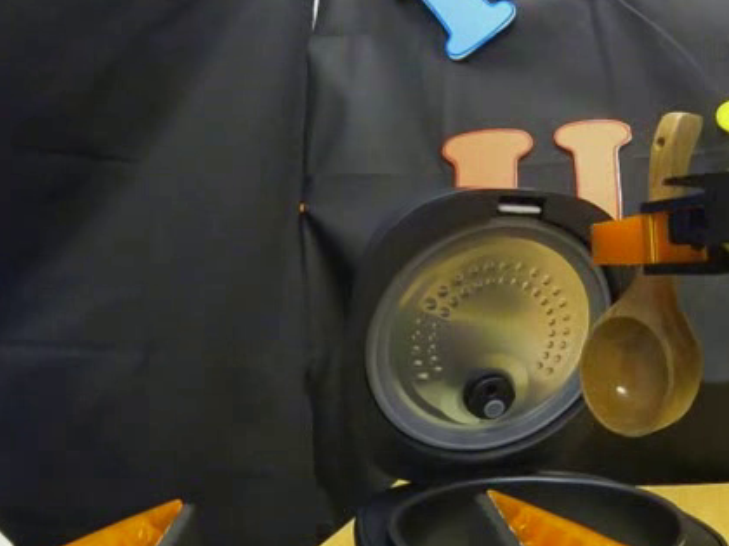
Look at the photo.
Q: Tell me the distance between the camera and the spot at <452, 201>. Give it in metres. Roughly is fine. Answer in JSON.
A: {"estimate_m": 0.35}
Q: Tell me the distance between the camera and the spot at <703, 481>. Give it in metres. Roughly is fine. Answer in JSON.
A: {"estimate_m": 0.65}
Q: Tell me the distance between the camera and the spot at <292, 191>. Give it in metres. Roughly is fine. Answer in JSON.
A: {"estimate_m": 1.03}
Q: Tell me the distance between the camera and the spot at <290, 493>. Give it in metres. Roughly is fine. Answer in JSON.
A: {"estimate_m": 0.94}
